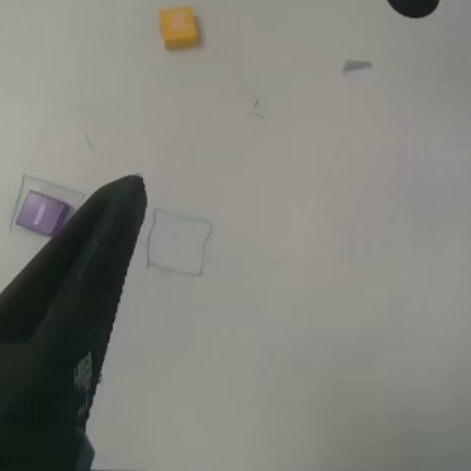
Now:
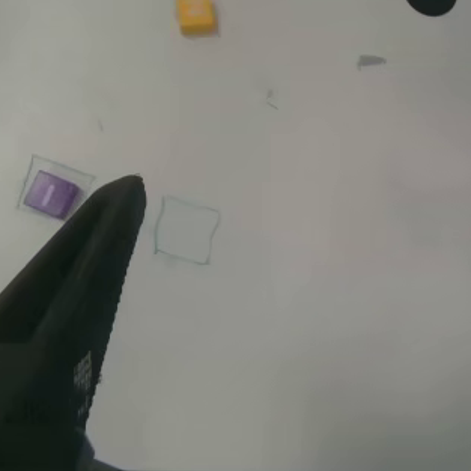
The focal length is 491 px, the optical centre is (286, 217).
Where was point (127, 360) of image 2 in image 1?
[123, 374]
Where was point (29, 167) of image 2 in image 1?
[20, 188]
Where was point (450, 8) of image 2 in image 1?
[433, 9]
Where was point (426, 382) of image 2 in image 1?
[424, 385]
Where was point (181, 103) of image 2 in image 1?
[168, 116]
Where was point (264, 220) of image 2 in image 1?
[255, 229]
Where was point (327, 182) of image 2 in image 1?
[316, 189]
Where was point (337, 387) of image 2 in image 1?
[335, 393]
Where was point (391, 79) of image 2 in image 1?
[378, 82]
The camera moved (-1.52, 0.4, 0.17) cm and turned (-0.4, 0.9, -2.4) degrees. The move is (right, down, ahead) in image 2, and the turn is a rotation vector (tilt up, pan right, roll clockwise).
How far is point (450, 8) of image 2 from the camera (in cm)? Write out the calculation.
Same point in image 1: (433, 9)
Lens distortion: small
Corrected for the turn = (433, 9) rotated by (0.4, -0.9, 2.4) degrees = (434, 12)
Parallax in x = 434 − 450 = -16 px
Pixels from centre = 434 − 286 = 148 px
Depth = (focal length × move right − pixels from centre × move ahead) ÷ parallax = (491 × (-1.52) − 148 × 0.17) ÷ (-16) = (-746.32 − 25.16) ÷ (-16) = -771.48 ÷ (-16) = 48.2 cm
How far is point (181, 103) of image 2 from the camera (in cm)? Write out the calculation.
Same point in image 1: (168, 116)
Lens distortion: small
Corrected for the turn = (168, 116) rotated by (0.4, -0.9, 2.4) degrees = (164, 107)
Parallax in x = 164 − 181 = -17 px
Pixels from centre = 164 − 286 = -122 px
Depth = (focal length × move right − pixels from centre × move ahead) ÷ parallax = (491 × (-1.52) − (-122) × 0.17) ÷ (-17) = (-746.32 − (-20.74)) ÷ (-17) = -725.58 ÷ (-17) = 42.7 cm
